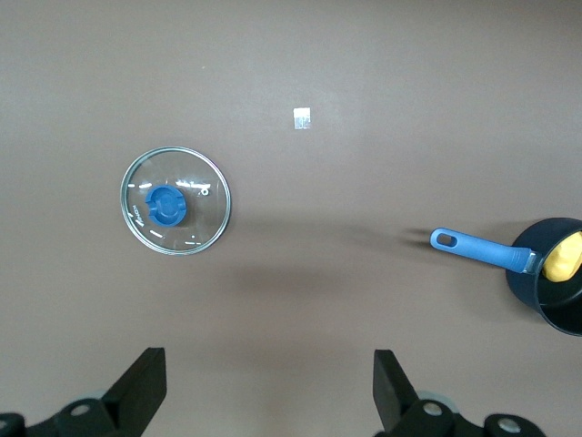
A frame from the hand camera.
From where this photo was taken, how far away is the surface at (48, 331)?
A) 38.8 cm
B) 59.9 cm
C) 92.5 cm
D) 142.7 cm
B
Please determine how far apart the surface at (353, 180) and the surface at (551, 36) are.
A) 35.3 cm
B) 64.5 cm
A
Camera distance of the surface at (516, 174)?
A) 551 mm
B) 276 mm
A
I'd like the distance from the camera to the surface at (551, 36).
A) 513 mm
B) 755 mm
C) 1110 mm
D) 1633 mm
A
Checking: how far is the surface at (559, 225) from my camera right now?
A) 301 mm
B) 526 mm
B
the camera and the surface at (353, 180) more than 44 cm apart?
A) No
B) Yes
B
